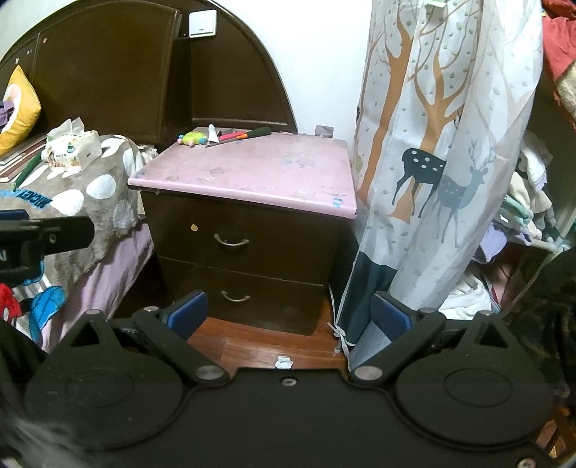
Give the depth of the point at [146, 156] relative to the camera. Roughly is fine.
64 cm.
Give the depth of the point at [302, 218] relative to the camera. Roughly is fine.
51 cm.
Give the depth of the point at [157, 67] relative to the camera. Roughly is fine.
55 cm.
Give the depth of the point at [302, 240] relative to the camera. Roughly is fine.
55 cm.
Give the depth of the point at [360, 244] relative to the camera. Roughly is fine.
53 cm.
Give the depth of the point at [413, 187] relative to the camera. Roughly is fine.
41 cm.
